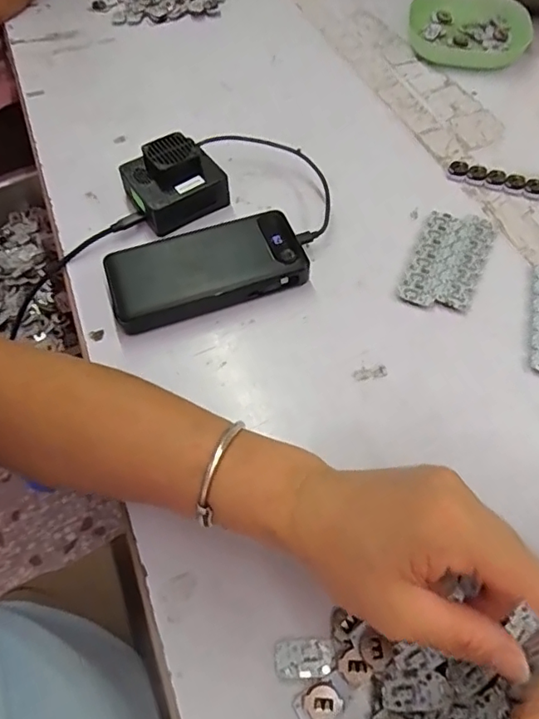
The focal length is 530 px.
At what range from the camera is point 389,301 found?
0.43 meters

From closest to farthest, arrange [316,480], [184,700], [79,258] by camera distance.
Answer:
[316,480] → [184,700] → [79,258]

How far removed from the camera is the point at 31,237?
80.7 centimetres

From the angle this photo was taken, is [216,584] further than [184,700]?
Yes

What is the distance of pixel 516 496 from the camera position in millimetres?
352

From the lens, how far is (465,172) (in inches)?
20.07

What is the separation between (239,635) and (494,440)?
20.7 cm

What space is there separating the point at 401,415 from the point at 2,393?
0.835 feet

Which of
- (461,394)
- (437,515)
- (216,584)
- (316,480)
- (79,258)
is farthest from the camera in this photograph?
(79,258)

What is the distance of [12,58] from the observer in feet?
2.09

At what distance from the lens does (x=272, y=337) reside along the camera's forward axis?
0.41m

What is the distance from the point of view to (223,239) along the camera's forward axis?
429mm

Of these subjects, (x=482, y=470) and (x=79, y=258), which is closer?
(x=482, y=470)

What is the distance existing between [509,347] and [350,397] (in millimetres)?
131

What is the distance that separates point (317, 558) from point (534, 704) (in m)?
0.10

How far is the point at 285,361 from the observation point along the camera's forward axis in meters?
0.40

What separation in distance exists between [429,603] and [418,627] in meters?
0.01

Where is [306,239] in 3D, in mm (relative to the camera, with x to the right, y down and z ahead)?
(32, -104, 453)

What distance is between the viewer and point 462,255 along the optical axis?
0.45 metres

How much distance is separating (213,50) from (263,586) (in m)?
0.60

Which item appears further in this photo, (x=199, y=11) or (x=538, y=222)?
(x=199, y=11)

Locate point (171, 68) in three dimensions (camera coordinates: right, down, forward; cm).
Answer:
(-11.7, -34.9, 62.1)

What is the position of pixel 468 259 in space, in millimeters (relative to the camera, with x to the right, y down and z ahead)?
(172, -86, 449)
